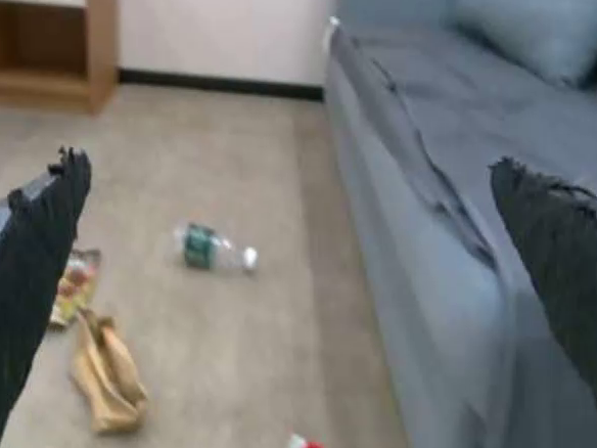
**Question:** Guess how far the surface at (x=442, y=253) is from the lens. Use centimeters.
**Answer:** 60.9 cm

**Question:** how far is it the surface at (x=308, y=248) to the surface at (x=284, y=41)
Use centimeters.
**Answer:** 92.2 cm

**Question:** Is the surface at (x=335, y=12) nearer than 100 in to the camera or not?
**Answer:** yes

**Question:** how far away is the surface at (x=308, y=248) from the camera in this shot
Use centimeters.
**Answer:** 115.4 cm

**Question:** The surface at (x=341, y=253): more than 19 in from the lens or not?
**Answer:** yes

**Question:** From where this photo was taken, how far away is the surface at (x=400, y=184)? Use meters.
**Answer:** 0.776 m

